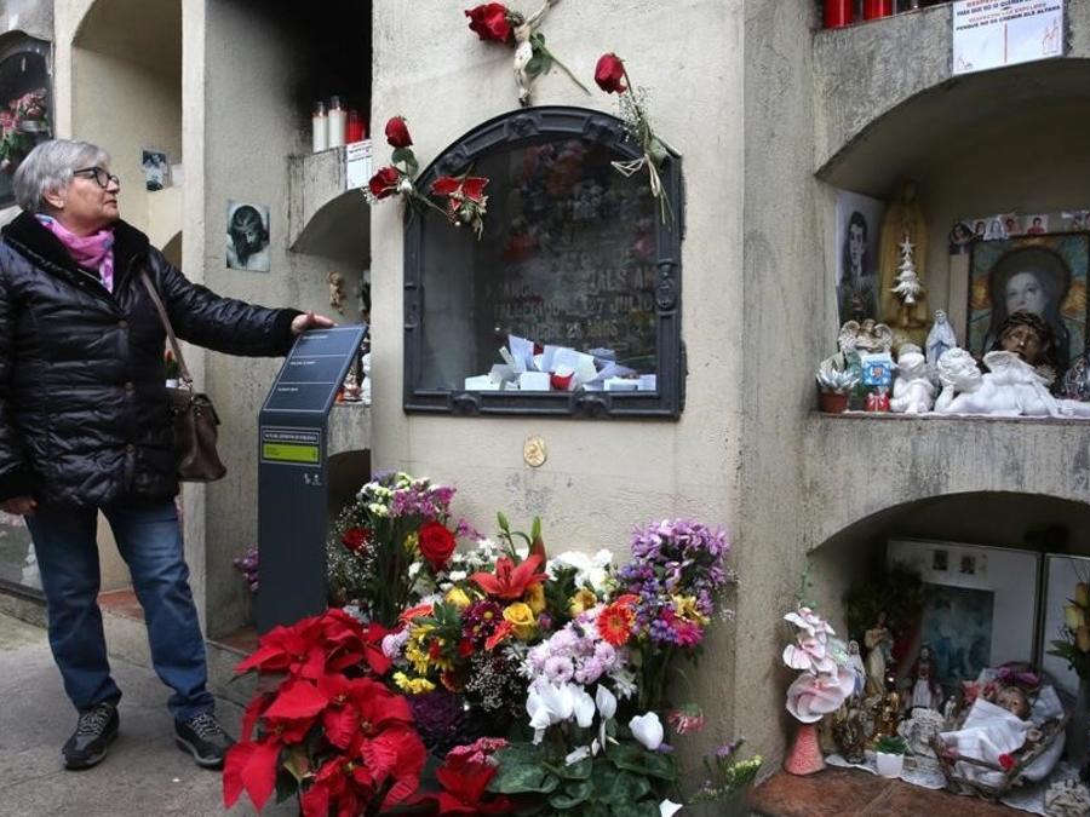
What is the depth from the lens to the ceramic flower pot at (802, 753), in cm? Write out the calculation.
Edge pixels: (804, 723), (804, 776)
Actual span across the line of sight ≈ 16.7 cm
Span in the image = 776 - 723 = 53 px
Focal length ≈ 960 px
Distance from the camera = focal length × actual span / span in the image = 960 × 16.7 / 53 = 302.5 cm
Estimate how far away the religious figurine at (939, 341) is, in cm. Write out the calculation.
Edge pixels: (942, 309), (930, 365)
Actual span across the line of sight ≈ 19.4 cm
Span in the image = √((942 - 930)² + (365 - 309)²) = 57 px
Distance from the camera = focal length × actual span / span in the image = 960 × 19.4 / 57 = 326.7 cm
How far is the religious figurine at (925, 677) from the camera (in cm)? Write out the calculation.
Edge pixels: (926, 645), (915, 708)
Actual span across the line of sight ≈ 21.7 cm
Span in the image = √((926 - 915)² + (708 - 645)²) = 64 px
Distance from the camera = focal length × actual span / span in the image = 960 × 21.7 / 64 = 325.5 cm
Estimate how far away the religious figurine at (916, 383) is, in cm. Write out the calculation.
Edge pixels: (917, 346), (907, 414)
Actual span across the line of sight ≈ 21.9 cm
Span in the image = √((917 - 907)² + (414 - 346)²) = 69 px
Distance from the camera = focal length × actual span / span in the image = 960 × 21.9 / 69 = 304.7 cm
